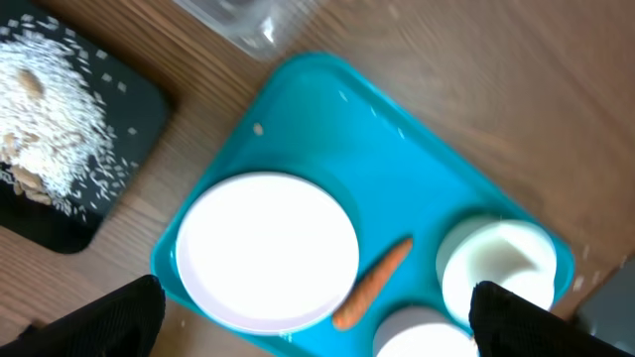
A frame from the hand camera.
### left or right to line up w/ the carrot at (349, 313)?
right

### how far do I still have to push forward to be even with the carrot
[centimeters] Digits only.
18.0

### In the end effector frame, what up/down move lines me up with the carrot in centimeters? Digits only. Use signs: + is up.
-21.4

